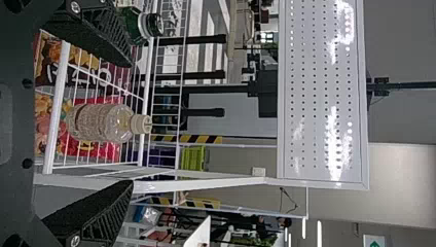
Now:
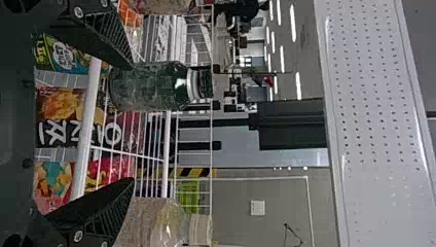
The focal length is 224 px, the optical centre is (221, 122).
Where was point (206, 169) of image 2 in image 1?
[212, 136]
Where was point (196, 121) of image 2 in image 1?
[200, 88]
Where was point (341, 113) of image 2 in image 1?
[291, 62]
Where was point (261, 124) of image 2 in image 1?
[261, 91]
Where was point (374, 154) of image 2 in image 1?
[315, 97]
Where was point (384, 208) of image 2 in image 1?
[316, 141]
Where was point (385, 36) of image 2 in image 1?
out of view
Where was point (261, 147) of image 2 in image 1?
[260, 114]
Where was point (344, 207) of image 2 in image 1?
[284, 139]
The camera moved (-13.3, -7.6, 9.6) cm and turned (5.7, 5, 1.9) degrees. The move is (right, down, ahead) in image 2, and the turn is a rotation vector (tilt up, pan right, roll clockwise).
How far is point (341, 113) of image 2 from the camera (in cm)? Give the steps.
In image 1: (291, 62)
Lens distortion: small
Without the rotation = (291, 62) rotated by (-5.7, -5, -1.9) degrees = (267, 85)
Shift in x = 267 - 341 = -74 px
Pixels from centre = 267 - 221 = 46 px
Depth = (focal length · move right - pixels from centre · move ahead) / shift = (224 · (-13.3) - 46 · 9.6) / (-74) = (-2979.2 - 441.6) / (-74) = -3420.8 / (-74) = 46.2 cm
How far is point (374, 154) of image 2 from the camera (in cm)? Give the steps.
In image 1: (315, 97)
Lens distortion: small
Without the rotation = (315, 97) rotated by (-5.7, -5, -1.9) degrees = (292, 117)
Shift in x = 292 - 374 = -82 px
Pixels from centre = 292 - 221 = 71 px
Depth = (focal length · move right - pixels from centre · move ahead) / shift = (224 · (-13.3) - 71 · 9.6) / (-82) = (-2979.2 - 681.6) / (-82) = -3660.8 / (-82) = 44.6 cm
